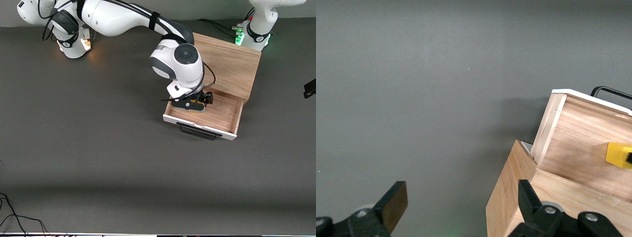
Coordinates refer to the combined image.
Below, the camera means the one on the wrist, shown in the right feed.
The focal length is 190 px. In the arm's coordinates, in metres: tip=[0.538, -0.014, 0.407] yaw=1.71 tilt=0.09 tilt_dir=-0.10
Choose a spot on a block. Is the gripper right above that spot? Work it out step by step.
Block: at (618, 154)
Spot straight below the gripper: (475, 116)
Gap right in the picture ≈ 0.324 m
Gap up in the picture ≈ -0.067 m
Picture right, in the arm's axes = (cos(yaw), sin(yaw)) = (cos(1.71), sin(1.71)) = (-0.139, 0.990)
Picture up, in the arm's axes = (-sin(yaw), cos(yaw)) = (-0.990, -0.139)
Move = gap right × picture right + gap up × picture up = 0.324 × (-0.139, 0.990) + (-0.067) × (-0.990, -0.139) = (0.021, 0.330) m
Goal = tip + move = (0.538, -0.014) + (0.021, 0.330) = (0.559, 0.316) m
Length of the move = √(0.021² + 0.330²) = 0.331 m
Lined up (within 0.02 m)? 0.331 ≥ 0.02, so no
